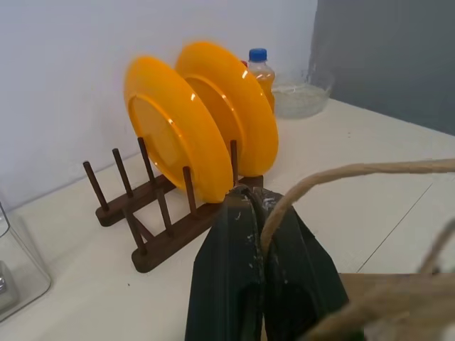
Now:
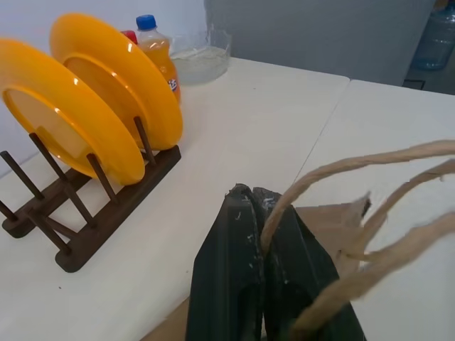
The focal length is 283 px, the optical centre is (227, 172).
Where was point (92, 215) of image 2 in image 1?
[172, 223]
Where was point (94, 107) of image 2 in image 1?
[202, 123]
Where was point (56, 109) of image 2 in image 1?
[170, 120]
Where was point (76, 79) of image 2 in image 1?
[193, 95]
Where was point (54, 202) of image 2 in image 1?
[140, 202]
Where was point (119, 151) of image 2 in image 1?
[213, 169]
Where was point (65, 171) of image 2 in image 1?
[155, 176]
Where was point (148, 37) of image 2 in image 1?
[256, 68]
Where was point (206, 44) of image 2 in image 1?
[305, 82]
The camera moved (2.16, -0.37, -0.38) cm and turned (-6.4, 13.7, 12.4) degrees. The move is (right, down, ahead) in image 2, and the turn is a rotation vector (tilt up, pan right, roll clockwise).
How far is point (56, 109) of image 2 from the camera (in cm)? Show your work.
Same point in image 1: (170, 120)
Lens distortion: small
Without the rotation = (170, 120) rotated by (6.4, -13.7, -12.4) degrees = (77, 103)
Parallax in x = 77 - 56 = 21 px
Pixels from centre = 77 - 227 = -150 px
Depth = (focal length × move right - pixels from centre × move ahead) / parallax = (283 × 2.16 - (-150) × (-0.38)) / 21 = (611.28 - 57) / 21 = 554.28 / 21 = 26.4 cm
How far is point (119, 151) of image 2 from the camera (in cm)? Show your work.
Same point in image 1: (213, 169)
Lens distortion: small
Without the rotation = (213, 169) rotated by (6.4, -13.7, -12.4) degrees = (139, 147)
Parallax in x = 139 - 119 = 20 px
Pixels from centre = 139 - 227 = -88 px
Depth = (focal length × move right - pixels from centre × move ahead) / parallax = (283 × 2.16 - (-88) × (-0.38)) / 20 = (611.28 - 33.44) / 20 = 577.84 / 20 = 28.9 cm
